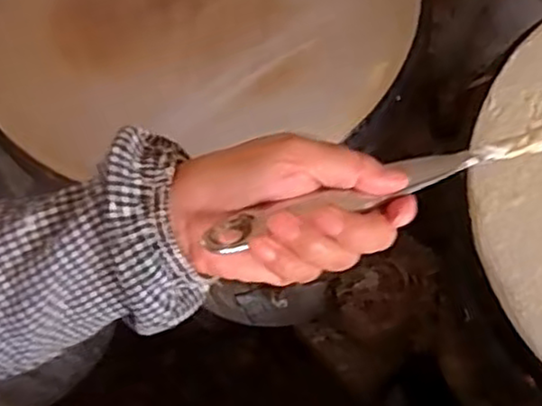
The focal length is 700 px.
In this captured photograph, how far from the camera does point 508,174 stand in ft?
1.74

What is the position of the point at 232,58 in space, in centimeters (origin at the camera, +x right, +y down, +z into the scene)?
(-3.0, -11.9, 59.7)

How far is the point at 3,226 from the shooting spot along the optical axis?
14.02 inches

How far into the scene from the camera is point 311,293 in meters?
0.92

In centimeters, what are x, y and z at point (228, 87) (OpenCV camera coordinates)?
(-3.2, -9.3, 58.7)

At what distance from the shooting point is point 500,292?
504mm

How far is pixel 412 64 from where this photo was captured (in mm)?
585

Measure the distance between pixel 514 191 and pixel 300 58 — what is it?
0.682ft

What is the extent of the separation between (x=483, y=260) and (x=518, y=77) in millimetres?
158

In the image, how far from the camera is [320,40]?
594 millimetres

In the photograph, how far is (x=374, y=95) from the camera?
574 mm

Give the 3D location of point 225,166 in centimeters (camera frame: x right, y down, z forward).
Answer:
(-2.0, -1.6, 33.2)

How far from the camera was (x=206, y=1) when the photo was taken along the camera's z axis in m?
0.62

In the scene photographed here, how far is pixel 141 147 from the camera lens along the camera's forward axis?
346 mm
